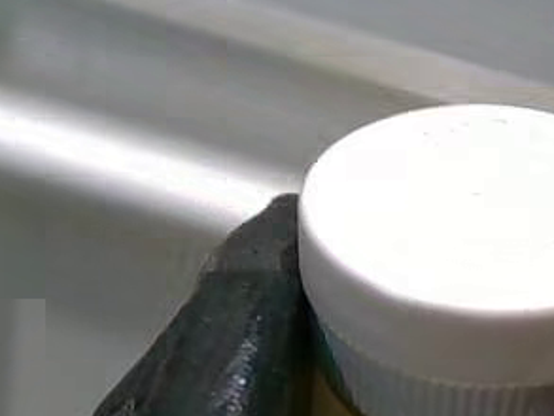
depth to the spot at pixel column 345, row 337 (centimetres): 7.2
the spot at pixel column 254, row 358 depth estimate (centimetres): 6.6
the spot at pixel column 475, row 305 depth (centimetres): 6.3
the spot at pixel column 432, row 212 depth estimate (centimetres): 7.4
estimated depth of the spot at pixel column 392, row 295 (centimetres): 6.6
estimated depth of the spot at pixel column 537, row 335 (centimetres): 6.3
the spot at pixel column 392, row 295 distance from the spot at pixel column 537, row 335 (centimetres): 1.3
